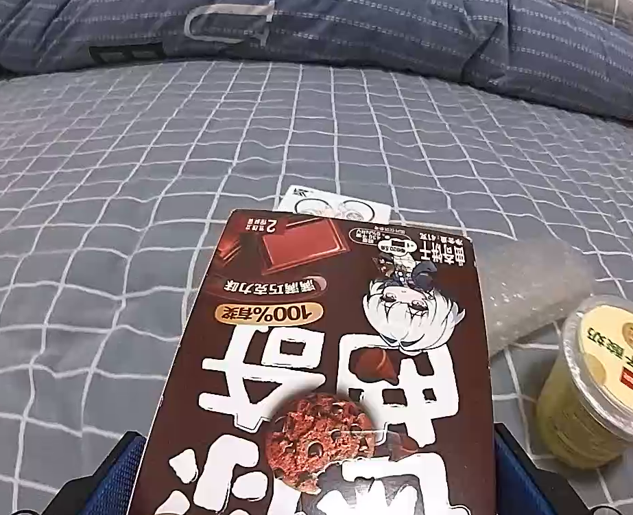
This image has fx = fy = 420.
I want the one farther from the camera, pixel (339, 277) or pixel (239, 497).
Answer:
pixel (339, 277)
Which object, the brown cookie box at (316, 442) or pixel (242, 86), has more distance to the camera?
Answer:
pixel (242, 86)
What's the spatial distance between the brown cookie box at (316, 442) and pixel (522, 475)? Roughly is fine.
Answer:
about 2 in
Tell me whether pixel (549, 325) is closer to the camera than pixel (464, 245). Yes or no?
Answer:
no
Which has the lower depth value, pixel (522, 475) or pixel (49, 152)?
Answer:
pixel (522, 475)
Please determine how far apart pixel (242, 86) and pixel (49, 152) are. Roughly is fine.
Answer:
about 11 in
